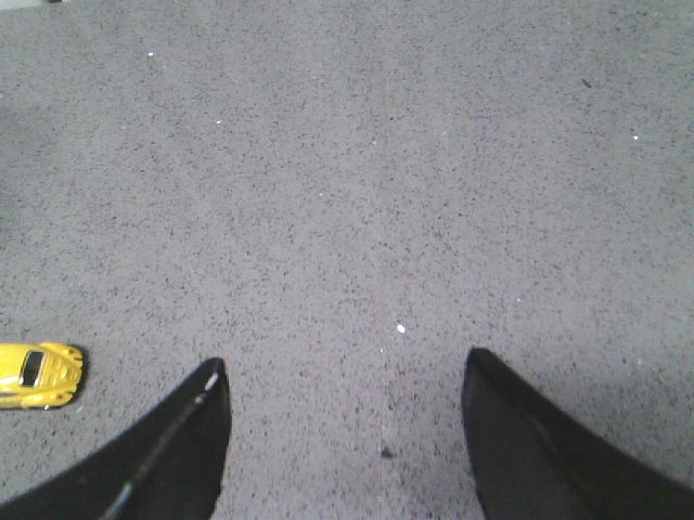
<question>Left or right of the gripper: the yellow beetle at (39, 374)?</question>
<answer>Left</answer>
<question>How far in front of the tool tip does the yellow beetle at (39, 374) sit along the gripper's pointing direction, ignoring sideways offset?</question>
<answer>21.7 centimeters</answer>
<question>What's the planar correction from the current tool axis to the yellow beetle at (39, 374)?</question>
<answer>21.0 centimeters to the left, 13.8 centimeters down</answer>
